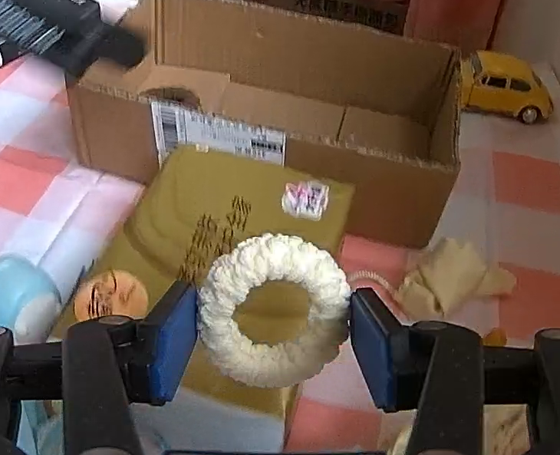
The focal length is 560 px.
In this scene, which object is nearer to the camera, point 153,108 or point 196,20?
point 153,108

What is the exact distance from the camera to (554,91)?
485 mm

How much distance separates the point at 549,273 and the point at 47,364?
0.31m

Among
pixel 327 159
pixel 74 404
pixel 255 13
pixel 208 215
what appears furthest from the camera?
pixel 255 13

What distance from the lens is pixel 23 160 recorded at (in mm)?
359

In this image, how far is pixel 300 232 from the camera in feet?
0.82

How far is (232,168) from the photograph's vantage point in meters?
0.28

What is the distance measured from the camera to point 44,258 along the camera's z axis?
0.30 metres

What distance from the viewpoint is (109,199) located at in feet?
1.12

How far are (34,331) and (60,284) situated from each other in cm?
5.4

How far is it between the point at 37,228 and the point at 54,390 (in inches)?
9.93

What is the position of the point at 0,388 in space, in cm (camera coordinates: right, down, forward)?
(-4.1, 2.5, 7.5)

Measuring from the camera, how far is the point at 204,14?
39.9 centimetres

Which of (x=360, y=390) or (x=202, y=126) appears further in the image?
(x=202, y=126)

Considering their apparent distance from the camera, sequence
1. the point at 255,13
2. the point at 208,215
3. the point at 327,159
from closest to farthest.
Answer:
the point at 208,215 → the point at 327,159 → the point at 255,13

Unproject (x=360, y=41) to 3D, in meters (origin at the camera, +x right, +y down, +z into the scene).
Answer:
(0.056, -0.129, 0.383)

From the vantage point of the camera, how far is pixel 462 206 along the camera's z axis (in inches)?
14.12

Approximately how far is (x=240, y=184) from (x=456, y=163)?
11.4 cm

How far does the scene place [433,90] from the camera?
391 millimetres

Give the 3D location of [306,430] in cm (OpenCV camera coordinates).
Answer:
(1.2, 9.2, 24.9)

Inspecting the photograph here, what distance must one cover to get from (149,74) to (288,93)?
0.11 m

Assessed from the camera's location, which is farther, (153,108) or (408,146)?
(408,146)

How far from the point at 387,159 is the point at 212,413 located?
0.507 feet
